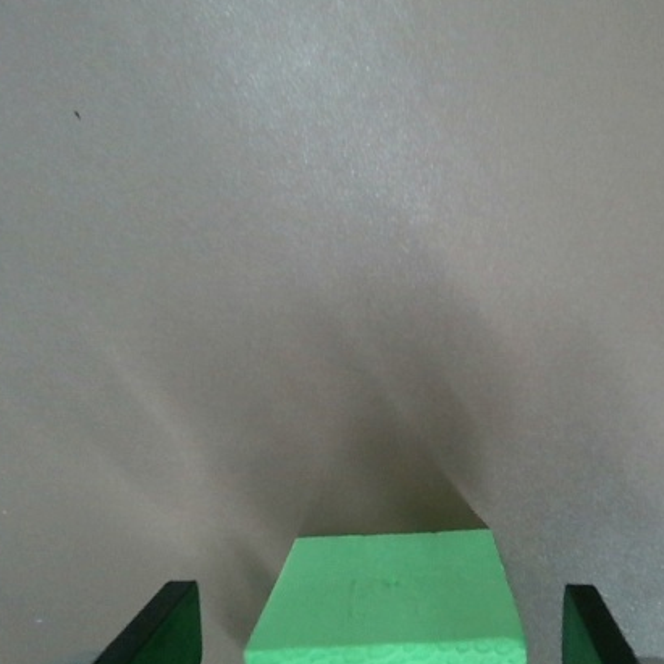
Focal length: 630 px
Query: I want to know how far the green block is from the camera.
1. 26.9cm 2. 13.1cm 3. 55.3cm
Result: 2
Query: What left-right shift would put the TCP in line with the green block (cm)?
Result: 0.3cm right
